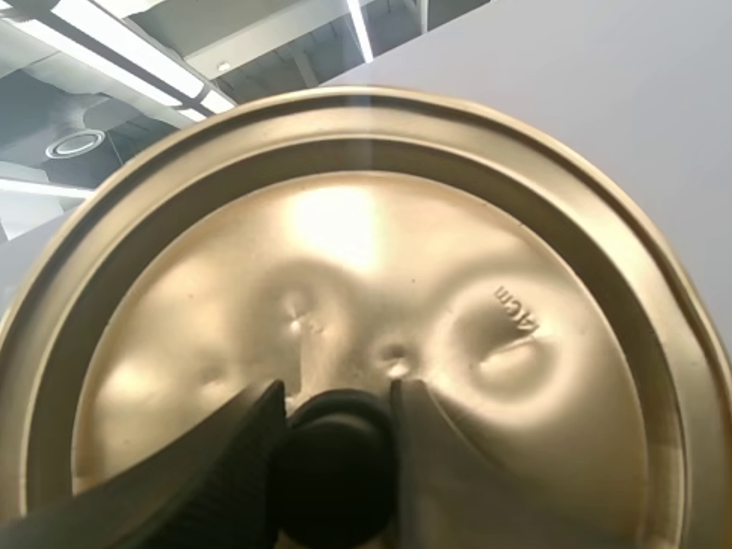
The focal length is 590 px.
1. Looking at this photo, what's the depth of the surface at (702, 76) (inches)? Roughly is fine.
8 in
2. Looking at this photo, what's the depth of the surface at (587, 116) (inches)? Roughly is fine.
8 in
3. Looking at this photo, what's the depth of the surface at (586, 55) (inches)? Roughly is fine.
8 in
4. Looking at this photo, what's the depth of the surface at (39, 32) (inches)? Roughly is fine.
20 in
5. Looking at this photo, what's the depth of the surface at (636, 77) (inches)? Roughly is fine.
8 in
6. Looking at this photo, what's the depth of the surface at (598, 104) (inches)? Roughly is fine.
8 in
